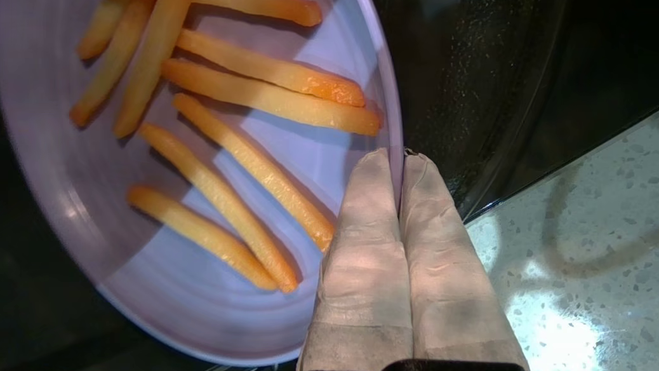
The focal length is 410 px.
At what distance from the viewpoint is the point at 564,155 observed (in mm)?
141

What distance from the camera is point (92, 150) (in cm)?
20.8

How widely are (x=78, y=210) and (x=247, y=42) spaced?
125 millimetres

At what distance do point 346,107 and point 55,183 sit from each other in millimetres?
160

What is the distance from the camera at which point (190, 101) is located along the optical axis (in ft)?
0.580

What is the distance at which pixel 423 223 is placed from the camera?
0.100 meters

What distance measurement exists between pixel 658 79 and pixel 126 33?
0.665ft

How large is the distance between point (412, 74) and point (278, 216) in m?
0.079

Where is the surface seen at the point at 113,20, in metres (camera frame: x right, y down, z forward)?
(-0.094, -0.072, 0.184)

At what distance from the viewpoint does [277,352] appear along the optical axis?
161 millimetres

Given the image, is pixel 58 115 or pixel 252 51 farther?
pixel 58 115

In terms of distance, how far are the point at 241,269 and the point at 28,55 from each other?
0.456 feet

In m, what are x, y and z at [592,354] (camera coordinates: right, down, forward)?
(0.102, 0.065, 0.149)

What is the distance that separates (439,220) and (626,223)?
0.085 meters

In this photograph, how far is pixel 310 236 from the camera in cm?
15.7

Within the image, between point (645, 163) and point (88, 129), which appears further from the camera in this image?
point (88, 129)

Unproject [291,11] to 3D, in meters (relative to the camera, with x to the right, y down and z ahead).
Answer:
(-0.013, -0.060, 0.142)

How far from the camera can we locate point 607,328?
14.5cm

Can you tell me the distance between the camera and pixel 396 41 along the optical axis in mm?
150

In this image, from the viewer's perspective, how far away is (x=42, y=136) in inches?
8.08

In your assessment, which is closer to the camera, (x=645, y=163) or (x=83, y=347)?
(x=645, y=163)

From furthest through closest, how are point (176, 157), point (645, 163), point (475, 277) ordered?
point (176, 157) → point (645, 163) → point (475, 277)

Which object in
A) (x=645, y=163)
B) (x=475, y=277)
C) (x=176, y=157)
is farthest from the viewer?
(x=176, y=157)
